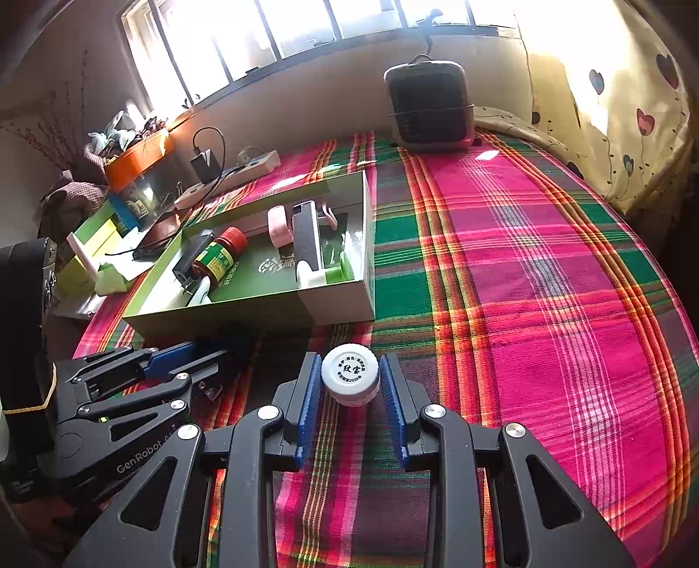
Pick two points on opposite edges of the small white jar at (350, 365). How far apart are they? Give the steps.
Physical size ≈ 3.0 cm
Edges: (350, 343), (350, 406)
Size in the image = 406 - 343 = 63 px
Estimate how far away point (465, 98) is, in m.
0.253
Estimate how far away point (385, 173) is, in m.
0.308
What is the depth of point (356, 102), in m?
0.458
